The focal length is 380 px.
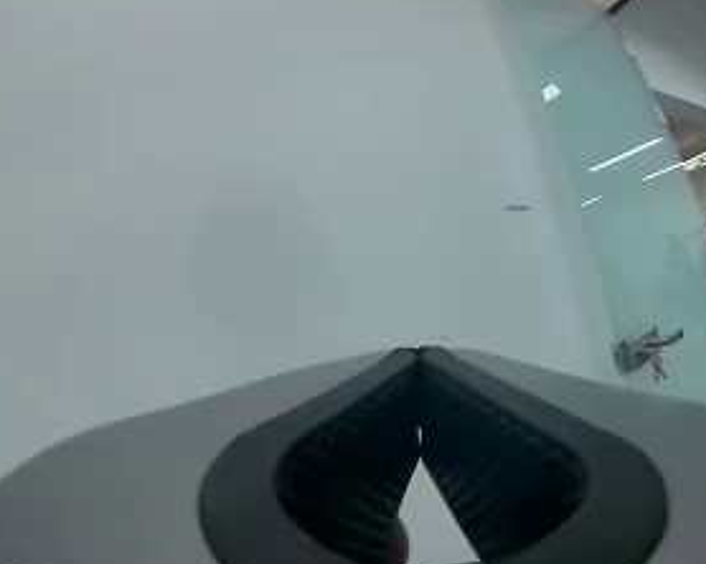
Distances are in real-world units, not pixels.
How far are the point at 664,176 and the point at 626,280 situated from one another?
20.83 inches

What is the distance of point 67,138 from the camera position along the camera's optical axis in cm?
58.3

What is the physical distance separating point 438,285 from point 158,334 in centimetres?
51.8

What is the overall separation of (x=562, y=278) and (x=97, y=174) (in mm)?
1035

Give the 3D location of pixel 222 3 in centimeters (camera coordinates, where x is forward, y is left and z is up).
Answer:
(69.0, 31.6, 58.7)

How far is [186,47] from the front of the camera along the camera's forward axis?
0.66m

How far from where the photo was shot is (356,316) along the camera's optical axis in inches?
28.57

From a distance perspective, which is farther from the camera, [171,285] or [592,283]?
[592,283]

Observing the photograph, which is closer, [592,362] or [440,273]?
[440,273]

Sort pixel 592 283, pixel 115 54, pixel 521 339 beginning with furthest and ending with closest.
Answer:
pixel 592 283 > pixel 521 339 > pixel 115 54

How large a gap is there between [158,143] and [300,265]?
338mm

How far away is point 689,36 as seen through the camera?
1.95 metres

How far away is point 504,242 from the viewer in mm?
856

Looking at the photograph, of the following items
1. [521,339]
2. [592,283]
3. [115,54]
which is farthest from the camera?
[592,283]

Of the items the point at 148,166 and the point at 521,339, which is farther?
the point at 521,339

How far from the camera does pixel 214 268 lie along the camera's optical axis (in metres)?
0.66

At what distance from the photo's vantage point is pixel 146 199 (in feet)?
2.05

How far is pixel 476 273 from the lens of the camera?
0.82m

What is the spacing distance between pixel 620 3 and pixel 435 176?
1.57m

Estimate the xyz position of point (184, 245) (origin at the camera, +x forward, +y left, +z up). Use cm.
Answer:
(64.2, 28.6, 5.2)

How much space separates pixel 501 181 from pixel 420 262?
325 mm

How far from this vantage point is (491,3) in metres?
0.98

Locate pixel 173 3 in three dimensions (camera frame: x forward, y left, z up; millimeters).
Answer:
(654, 412, 559)
